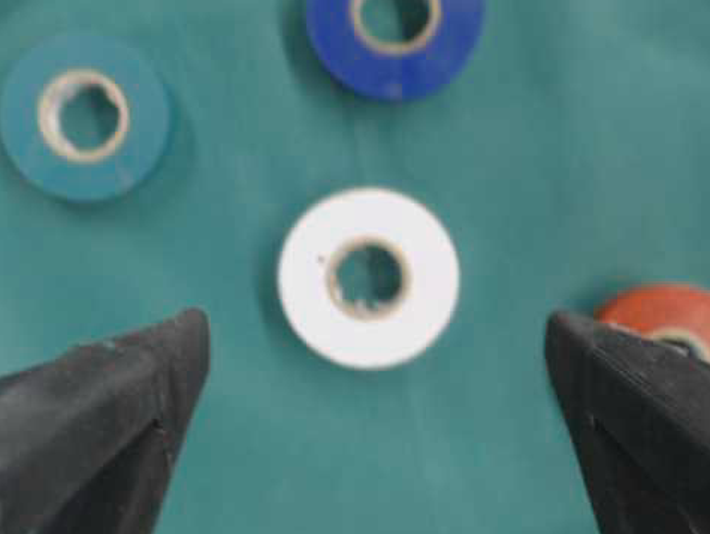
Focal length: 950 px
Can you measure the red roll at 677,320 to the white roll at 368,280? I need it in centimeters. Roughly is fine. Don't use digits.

Fourteen centimetres.

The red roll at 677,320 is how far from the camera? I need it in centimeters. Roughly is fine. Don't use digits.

Forty-one centimetres.

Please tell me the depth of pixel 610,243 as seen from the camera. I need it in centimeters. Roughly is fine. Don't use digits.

Forty-three centimetres.

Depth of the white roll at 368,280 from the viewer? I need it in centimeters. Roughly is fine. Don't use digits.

Forty-three centimetres.

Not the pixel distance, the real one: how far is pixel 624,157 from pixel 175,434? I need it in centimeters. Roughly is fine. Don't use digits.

Thirty-two centimetres.

